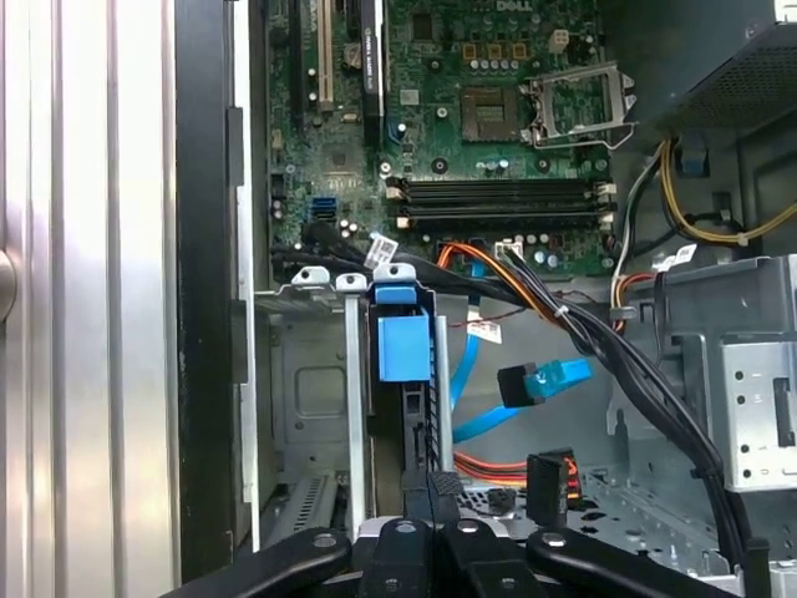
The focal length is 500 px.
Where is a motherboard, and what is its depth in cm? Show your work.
Position in the image: (407, 102)
Edges: (269, 139), (600, 139)
Apparent size = 600 - 269 = 331 px
Real size ≈ 23.2 cm
Distance from the camera = focal length × real size / apparent size = 500 × 23.2 / 331 = 35.0 cm
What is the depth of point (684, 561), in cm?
22.9
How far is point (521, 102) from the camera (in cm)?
35.7
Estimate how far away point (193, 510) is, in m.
0.177
